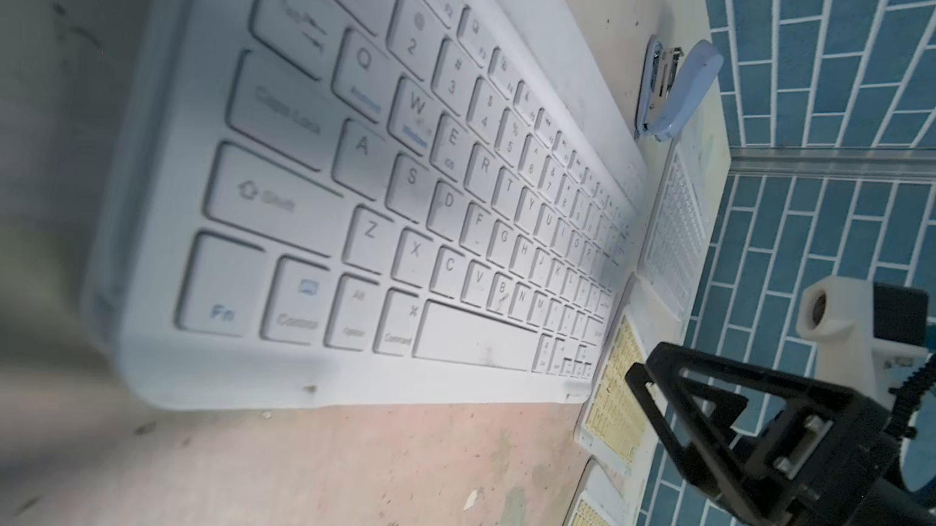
[request] How wide must the gripper open to fit around the pale blue stapler at pixel (678, 91), in millimeters? Reply in plain English.
[reply] The pale blue stapler at pixel (678, 91) has a width of 43 mm.
[request] If I'm looking through this camera, how far away is the pale blue stapler at pixel (678, 91), in millimeters? Reply in plain English.
[reply] The distance between the lens and the pale blue stapler at pixel (678, 91) is 275 mm.
